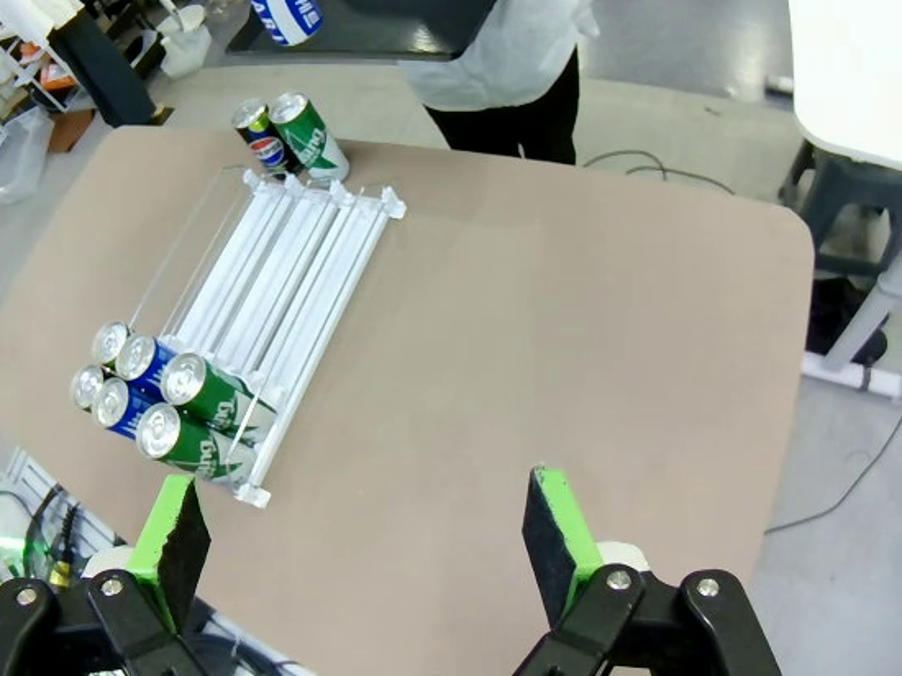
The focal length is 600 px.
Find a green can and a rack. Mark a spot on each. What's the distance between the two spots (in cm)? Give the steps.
Green can: pixel (299, 122), depth ≈ 66.7 cm
Rack: pixel (258, 306), depth ≈ 71.2 cm
Offset across the image ≈ 21.9 cm
Depth offset = 71.2 − 66.7 = 4.5 cm
Distance = √(offset across the image² + depth offset²) = √(21.9² + 4.5²) = 22.4 cm
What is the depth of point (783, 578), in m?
1.027
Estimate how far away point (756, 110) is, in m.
1.549
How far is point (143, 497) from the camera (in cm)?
65.4
